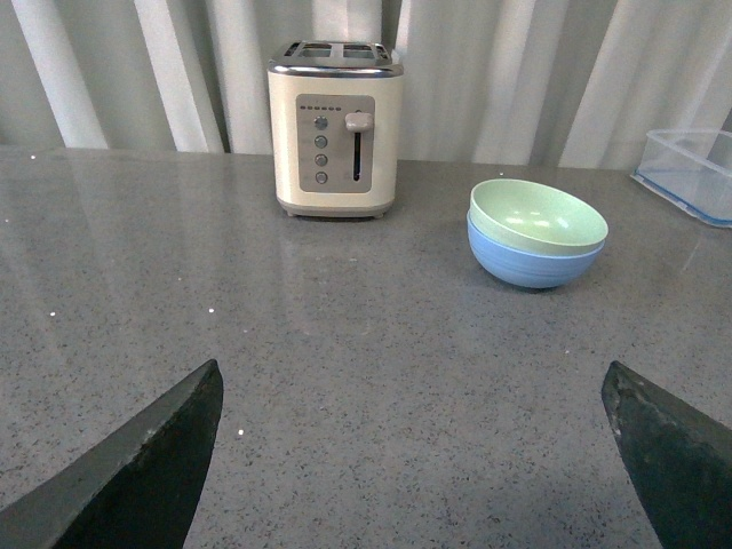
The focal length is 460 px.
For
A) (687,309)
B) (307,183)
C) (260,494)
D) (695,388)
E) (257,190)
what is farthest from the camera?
(257,190)

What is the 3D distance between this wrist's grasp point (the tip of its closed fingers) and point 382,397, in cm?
24.1

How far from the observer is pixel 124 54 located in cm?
71.5

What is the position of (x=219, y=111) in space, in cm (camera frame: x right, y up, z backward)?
(-25.0, 29.0, -77.6)

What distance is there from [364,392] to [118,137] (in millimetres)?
707

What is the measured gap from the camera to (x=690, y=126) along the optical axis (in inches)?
29.24

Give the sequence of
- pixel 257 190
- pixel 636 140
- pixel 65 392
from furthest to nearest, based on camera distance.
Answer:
pixel 636 140 > pixel 257 190 > pixel 65 392

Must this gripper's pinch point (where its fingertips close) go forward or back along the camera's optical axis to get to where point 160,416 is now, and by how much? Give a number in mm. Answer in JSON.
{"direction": "back", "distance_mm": 24}

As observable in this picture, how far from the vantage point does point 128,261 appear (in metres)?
0.480

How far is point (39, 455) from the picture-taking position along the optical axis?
282mm

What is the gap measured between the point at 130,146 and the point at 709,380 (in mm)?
874

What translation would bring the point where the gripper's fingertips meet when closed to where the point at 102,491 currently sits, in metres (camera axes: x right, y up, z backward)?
(-0.045, -0.008, 0.039)

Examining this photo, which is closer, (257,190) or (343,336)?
(343,336)

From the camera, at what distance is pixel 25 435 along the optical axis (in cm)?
29.4

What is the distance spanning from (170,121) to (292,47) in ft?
0.954

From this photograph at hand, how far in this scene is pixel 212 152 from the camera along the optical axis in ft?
2.598

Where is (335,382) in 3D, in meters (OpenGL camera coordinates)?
(-0.023, -0.076, -0.345)

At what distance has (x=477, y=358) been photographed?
37.3 cm

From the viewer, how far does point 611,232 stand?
58.3 centimetres

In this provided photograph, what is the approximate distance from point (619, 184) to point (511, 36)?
11.43 inches

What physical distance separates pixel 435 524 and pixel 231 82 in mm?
692

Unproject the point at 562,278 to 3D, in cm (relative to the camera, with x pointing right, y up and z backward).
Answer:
(18.2, 0.3, -42.1)

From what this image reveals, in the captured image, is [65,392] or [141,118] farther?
[141,118]

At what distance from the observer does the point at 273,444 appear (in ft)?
0.973

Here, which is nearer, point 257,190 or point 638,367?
point 638,367

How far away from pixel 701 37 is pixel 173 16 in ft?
2.598

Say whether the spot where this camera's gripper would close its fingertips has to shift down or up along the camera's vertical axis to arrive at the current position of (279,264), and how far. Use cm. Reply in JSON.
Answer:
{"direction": "up", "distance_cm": 3.9}
